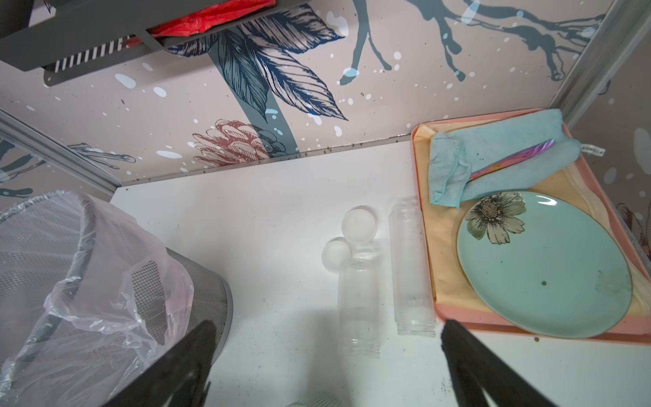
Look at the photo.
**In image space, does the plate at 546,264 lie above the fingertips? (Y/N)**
Y

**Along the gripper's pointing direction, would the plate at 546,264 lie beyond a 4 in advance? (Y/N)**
Y

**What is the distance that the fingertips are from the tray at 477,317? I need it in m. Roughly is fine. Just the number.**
0.33

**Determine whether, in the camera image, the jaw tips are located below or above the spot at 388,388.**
above

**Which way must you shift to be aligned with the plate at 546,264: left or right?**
right

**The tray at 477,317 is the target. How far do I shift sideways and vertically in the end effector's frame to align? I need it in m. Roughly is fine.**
right 0.21, down 0.20

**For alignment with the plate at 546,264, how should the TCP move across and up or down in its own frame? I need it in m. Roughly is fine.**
right 0.32, down 0.14

